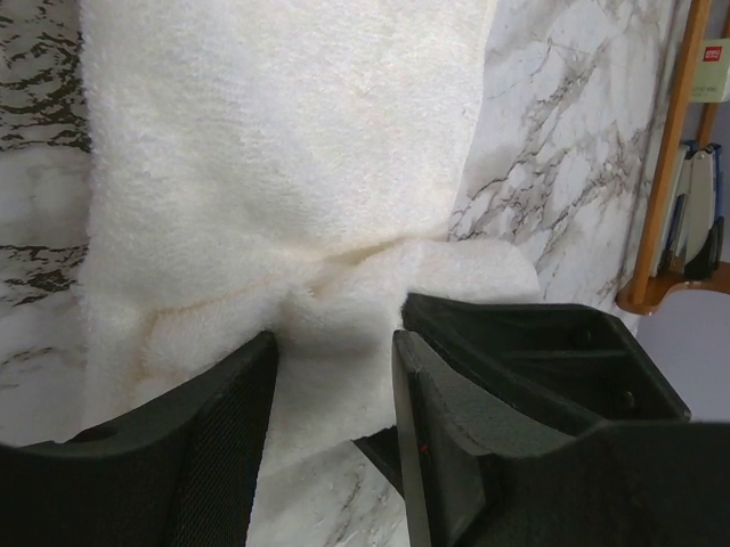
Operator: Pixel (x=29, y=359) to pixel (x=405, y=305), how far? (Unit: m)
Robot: Approximately 0.110 metres.
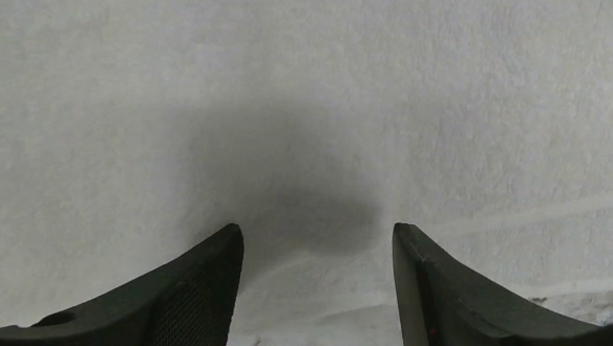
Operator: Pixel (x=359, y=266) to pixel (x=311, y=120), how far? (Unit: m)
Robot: Approximately 0.061 metres.
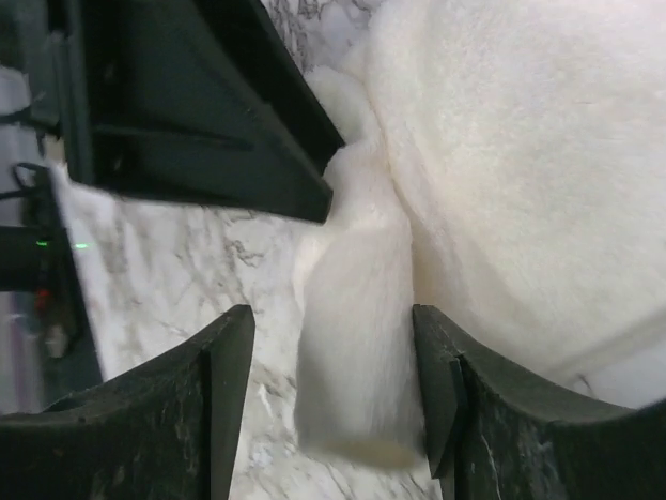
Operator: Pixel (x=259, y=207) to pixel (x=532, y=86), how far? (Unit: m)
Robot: Approximately 0.104 metres.
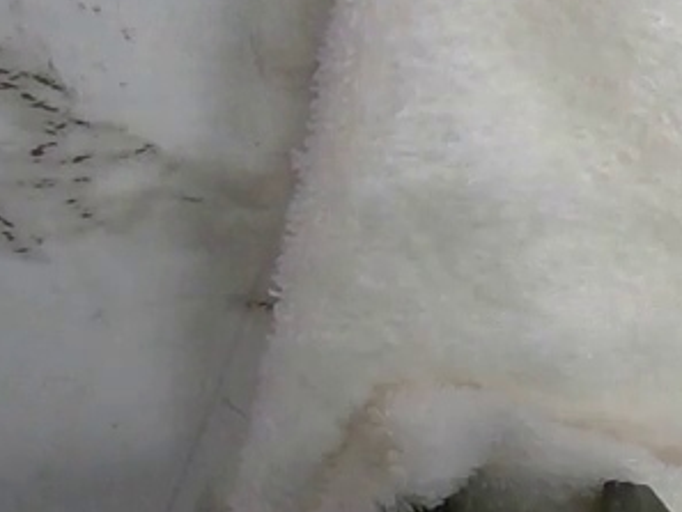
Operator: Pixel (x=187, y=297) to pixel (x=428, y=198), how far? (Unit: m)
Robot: Approximately 0.034 metres.
